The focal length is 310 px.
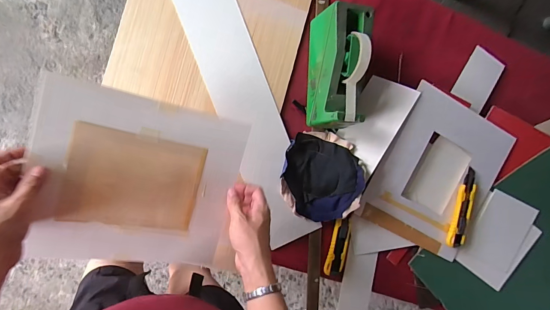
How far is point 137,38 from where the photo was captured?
1.712 feet

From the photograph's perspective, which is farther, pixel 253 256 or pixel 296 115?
pixel 296 115

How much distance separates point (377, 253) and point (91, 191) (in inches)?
21.07

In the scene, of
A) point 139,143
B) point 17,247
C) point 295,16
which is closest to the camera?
point 17,247

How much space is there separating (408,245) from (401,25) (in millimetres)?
441

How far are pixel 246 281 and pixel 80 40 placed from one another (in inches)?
47.29

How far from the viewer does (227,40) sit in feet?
1.873

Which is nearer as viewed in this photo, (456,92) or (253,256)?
(253,256)

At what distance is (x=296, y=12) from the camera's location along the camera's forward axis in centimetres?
59.6

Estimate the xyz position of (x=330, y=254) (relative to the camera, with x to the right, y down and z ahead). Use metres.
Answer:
(0.106, 0.193, 0.617)

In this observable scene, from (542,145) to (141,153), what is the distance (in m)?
0.750

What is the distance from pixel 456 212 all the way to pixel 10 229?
2.391 feet

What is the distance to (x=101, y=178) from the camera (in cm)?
41.5

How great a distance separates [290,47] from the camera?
1.953 feet

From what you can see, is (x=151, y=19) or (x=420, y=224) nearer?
(x=151, y=19)

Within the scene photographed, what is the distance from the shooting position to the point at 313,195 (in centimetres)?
59.4

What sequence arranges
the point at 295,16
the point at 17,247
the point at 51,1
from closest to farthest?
the point at 17,247 < the point at 295,16 < the point at 51,1

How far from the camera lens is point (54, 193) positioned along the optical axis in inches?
15.15

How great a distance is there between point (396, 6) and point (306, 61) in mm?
224

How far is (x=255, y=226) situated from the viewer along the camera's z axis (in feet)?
1.434

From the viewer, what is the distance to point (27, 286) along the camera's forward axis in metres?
1.118

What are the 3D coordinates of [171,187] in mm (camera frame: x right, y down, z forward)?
(-157, 49, 463)

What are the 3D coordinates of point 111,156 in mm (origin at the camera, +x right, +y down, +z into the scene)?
(-227, 2, 414)
